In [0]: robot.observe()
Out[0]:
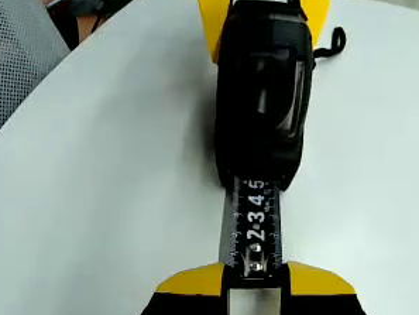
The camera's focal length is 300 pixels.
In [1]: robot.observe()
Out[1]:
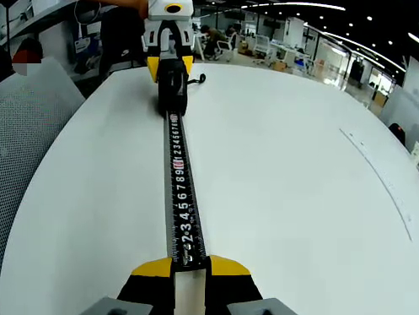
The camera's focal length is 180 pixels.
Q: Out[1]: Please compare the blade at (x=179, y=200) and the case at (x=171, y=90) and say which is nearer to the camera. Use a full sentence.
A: Weighing the blade at (x=179, y=200) against the case at (x=171, y=90) for camera distance, the nearer is the blade.
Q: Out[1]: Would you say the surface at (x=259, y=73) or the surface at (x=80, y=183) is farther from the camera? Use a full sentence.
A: Between the surface at (x=259, y=73) and the surface at (x=80, y=183), the more distant from the lens is the surface at (x=259, y=73).
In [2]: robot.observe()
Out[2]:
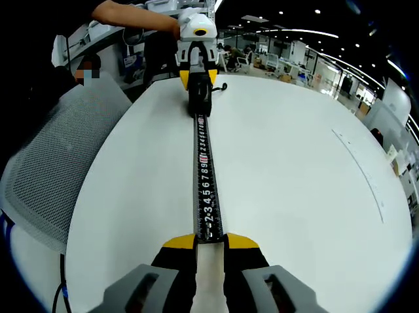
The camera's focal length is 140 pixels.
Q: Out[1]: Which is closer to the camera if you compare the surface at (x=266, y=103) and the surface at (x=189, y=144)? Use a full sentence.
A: In the comparison between the surface at (x=266, y=103) and the surface at (x=189, y=144), the closer to the camera is the surface at (x=189, y=144).
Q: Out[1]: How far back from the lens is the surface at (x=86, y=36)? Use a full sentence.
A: The depth at the surface at (x=86, y=36) is 151.0 cm.
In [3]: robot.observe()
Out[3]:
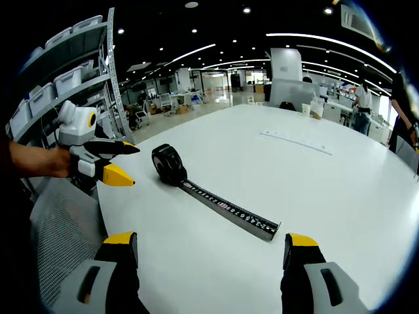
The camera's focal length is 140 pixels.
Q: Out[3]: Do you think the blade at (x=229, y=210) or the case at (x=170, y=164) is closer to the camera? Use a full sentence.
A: Measured from the camera, the closer of the blade at (x=229, y=210) and the case at (x=170, y=164) is the blade.
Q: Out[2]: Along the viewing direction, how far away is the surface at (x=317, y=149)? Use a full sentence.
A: Along the camera's viewing axis, the surface at (x=317, y=149) is 21.4 cm out.
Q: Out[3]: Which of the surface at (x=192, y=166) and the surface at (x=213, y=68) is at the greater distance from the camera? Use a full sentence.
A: Out of the surface at (x=192, y=166) and the surface at (x=213, y=68), the one further from the camera is the surface at (x=213, y=68).
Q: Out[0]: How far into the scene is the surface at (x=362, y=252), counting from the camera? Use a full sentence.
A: The distance between the lens and the surface at (x=362, y=252) is 13.3 cm.
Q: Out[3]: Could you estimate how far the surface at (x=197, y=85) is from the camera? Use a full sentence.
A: The camera sees the surface at (x=197, y=85) at a depth of 491.9 cm.
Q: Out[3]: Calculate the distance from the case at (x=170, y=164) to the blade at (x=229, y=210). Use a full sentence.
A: A straight line from the case at (x=170, y=164) to the blade at (x=229, y=210) would be 15.4 cm long.
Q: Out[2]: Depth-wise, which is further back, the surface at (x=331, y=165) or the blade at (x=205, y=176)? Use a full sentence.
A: Checking the surface at (x=331, y=165) against the blade at (x=205, y=176), the farther from the camera turns out to be the surface at (x=331, y=165).
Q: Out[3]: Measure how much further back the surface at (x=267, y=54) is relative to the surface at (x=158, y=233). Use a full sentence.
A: From the viewpoint, the surface at (x=267, y=54) is farther than the surface at (x=158, y=233) by approximately 338.2 cm.
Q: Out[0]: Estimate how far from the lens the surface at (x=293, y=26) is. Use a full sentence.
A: The estimated depth of the surface at (x=293, y=26) from the camera is 12.0 cm.
